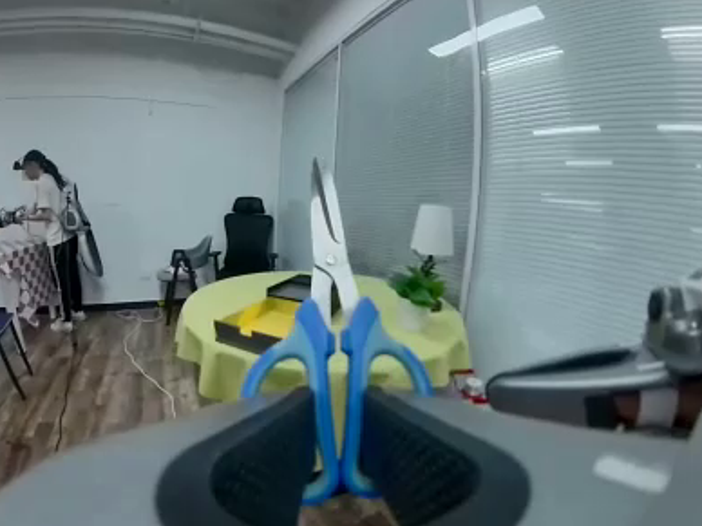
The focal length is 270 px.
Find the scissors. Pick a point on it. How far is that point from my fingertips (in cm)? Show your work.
Where the fingertips would meet: at (346, 377), depth ≈ 11.0 cm
Scissors: at (310, 344), depth ≈ 11.3 cm
Ahead = object depth - fingertip depth = 11.3 - 11.0 = 0.3 cm
Right of the fingertips ≈ -1.5 cm
Down from the fingertips ≈ -1.4 cm
Straight-line distance = √(ahead² + right² + down²) = √(0.3² + (-1.5)² + (-1.4)²) = 2.1 cm
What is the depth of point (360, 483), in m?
0.093
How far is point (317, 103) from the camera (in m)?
2.149
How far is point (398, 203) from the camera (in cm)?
142.6
